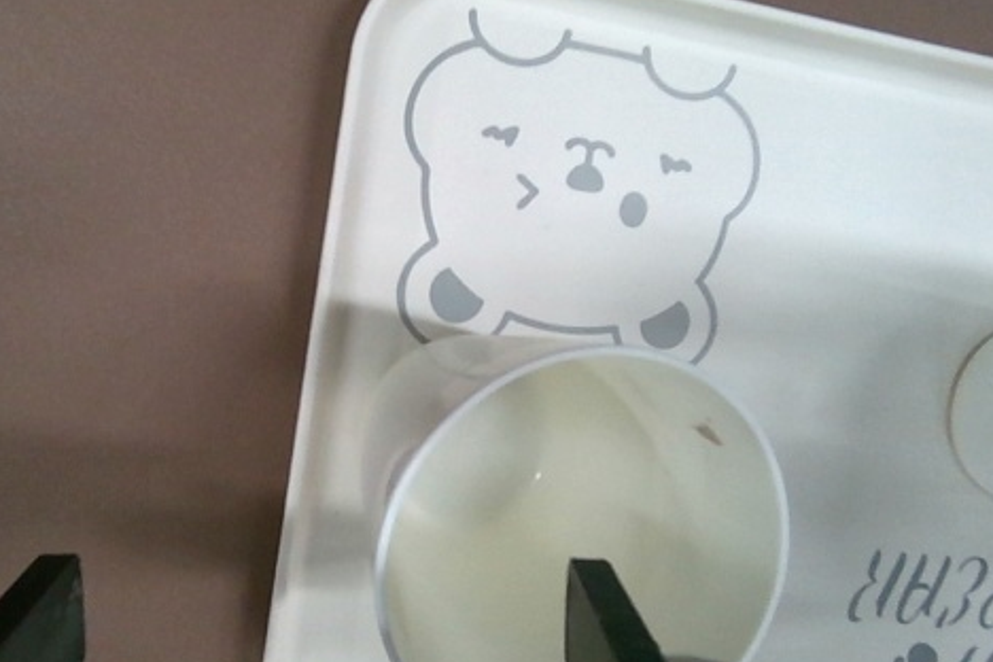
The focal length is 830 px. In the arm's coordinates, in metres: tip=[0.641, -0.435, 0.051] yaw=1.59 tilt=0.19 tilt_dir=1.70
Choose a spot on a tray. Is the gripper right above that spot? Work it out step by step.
Tray: at (881, 202)
Spot straight below the gripper: (300, 521)
Error right in the picture ≈ 0.174 m
Error up in the picture ≈ 0.082 m
Picture right, in the arm's axes = (cos(yaw), sin(yaw)) = (cos(1.59), sin(1.59)) = (-0.019, 1.000)
Picture up, in the arm's axes = (-sin(yaw), cos(yaw)) = (-1.000, -0.019)
Move = error right · picture right + error up · picture up = 0.174 · (-0.019, 1.000) + 0.082 · (-1.000, -0.019) = (-0.085, 0.172) m
New position = tip + move = (0.641, -0.435) + (-0.085, 0.172) = (0.556, -0.263) m
Length of the move = √((-0.085)² + 0.172²) = 0.192 m
Lined up (within 0.02 m)? 0.192 ≥ 0.02, so no
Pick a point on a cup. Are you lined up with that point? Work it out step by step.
Cup: at (582, 539)
Spot straight below the gripper: (300, 521)
Error right in the picture ≈ 0.071 m
Error up in the picture ≈ -0.005 m
Picture right, in the arm's axes = (cos(yaw), sin(yaw)) = (cos(1.59), sin(1.59)) = (-0.019, 1.000)
Picture up, in the arm's axes = (-sin(yaw), cos(yaw)) = (-1.000, -0.019)
Move = error right · picture right + error up · picture up = 0.071 · (-0.019, 1.000) + (-0.005) · (-1.000, -0.019) = (0.004, 0.071) m
New position = tip + move = (0.641, -0.435) + (0.004, 0.071) = (0.645, -0.364) m
Length of the move = √(0.004² + 0.071²) = 0.071 m
Lined up (within 0.02 m)? 0.071 ≥ 0.02, so no
